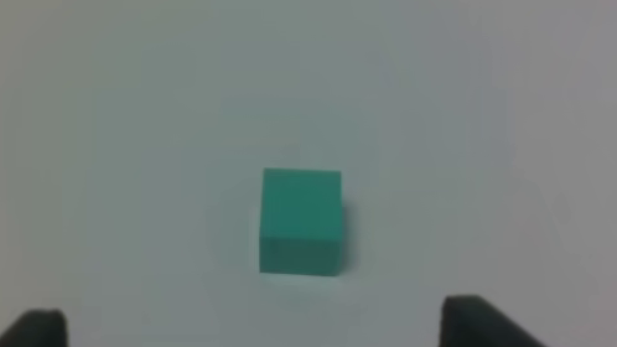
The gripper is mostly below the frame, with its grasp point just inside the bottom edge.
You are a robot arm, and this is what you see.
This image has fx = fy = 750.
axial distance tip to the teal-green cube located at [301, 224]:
22.4 centimetres.
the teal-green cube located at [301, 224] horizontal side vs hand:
Right.
